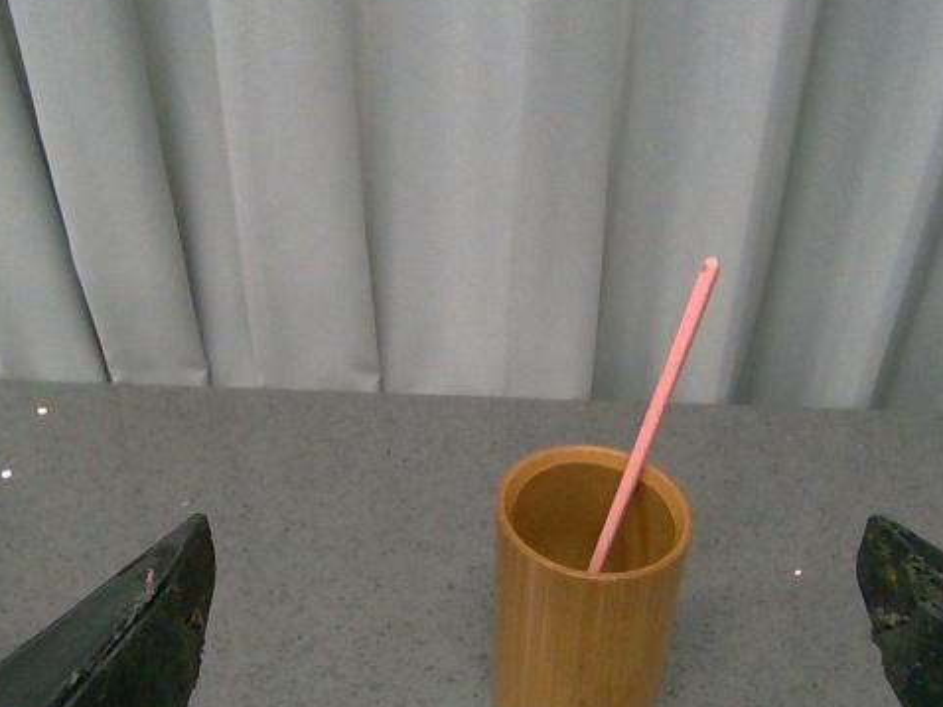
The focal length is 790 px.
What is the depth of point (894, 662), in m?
0.09
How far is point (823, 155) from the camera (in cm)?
56.9
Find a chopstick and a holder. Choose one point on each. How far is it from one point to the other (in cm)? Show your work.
Chopstick: at (653, 411), depth ≈ 34.5 cm
Holder: at (592, 648), depth ≈ 31.6 cm
Gap in the image plane ≈ 9.9 cm
Depth gap = 34.5 - 31.6 = 2.9 cm
Straight-line distance = √(gap in the image plane² + depth gap²) = √(9.9² + 2.9²) = 10.3 cm
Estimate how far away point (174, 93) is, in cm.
53.9
